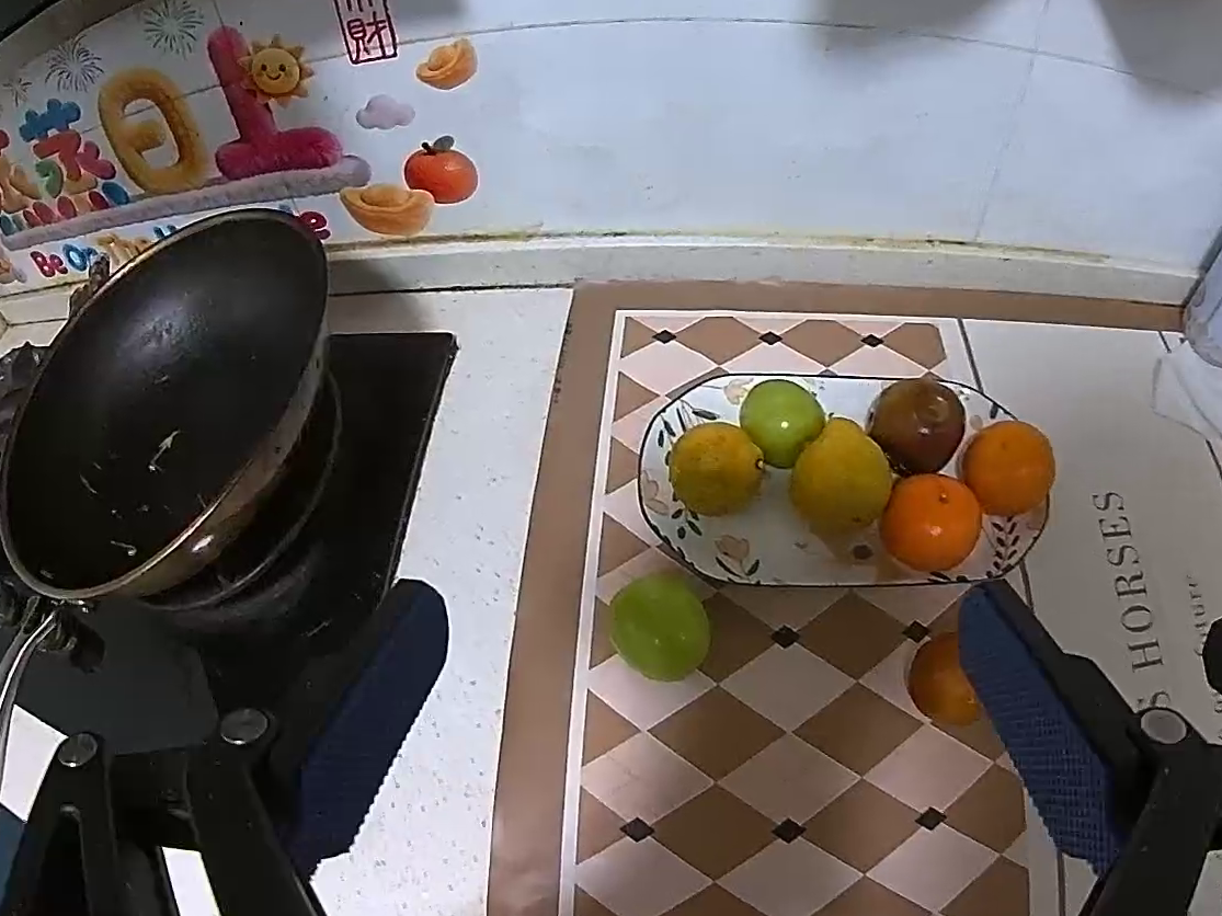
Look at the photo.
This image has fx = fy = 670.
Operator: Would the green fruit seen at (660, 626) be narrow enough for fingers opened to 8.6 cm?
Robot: yes
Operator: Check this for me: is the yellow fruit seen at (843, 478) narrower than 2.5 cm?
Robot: no
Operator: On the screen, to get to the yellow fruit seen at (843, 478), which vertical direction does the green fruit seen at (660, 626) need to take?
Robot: up
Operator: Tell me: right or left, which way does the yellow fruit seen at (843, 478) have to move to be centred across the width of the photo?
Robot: left
